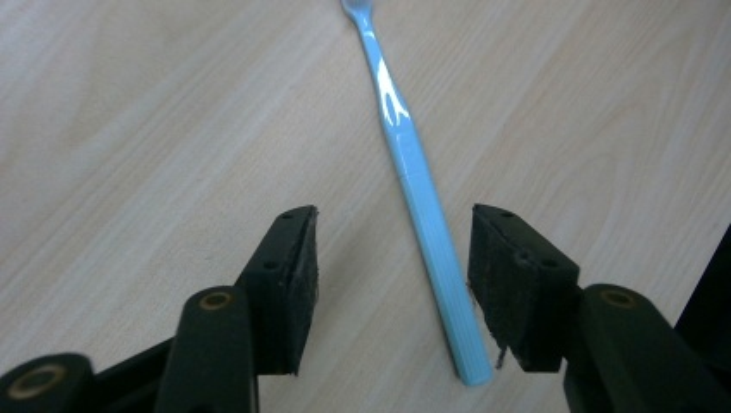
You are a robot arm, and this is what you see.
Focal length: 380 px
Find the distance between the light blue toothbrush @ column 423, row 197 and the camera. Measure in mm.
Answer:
151 millimetres
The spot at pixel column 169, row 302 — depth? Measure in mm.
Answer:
141 millimetres
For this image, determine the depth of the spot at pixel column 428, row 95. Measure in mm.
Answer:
165 millimetres
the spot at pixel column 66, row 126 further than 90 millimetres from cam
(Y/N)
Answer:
Y
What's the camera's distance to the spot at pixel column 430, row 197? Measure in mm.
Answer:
151 millimetres
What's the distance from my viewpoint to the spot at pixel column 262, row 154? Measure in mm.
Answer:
153 millimetres
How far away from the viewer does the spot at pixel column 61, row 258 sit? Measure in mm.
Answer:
138 millimetres
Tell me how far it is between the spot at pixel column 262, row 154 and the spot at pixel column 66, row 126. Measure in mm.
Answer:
77 millimetres
